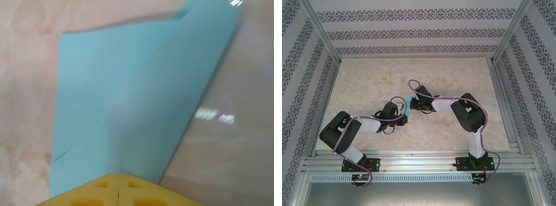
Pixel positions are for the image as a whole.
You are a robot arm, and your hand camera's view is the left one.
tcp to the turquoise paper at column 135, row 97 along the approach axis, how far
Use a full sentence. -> The approach-axis offset between the TCP and the turquoise paper at column 135, row 97 is 1.3 cm.
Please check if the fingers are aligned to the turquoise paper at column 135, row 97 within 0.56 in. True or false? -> false
